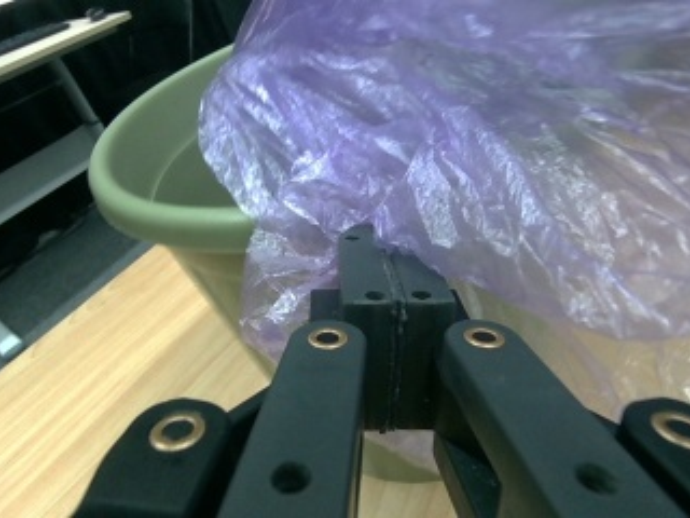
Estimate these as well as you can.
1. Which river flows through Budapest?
The Danube
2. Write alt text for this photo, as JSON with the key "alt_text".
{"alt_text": "A black robot gripper holding a thin purple plastic bag beside a green bin"}
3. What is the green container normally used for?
It is normally used for holding rubbish.
4. Work out how far the purple plastic bag near (555, 152) is from the spot at (67, 428). Give it in cm.
38 cm
5. Give the depth of the spot at (18, 257) relative to the camera. Give it in cm.
188 cm
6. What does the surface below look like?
It is a light brown surface with a wood grain.
7. So how far away from us is the point near (46, 398) in this picture in cm?
37 cm
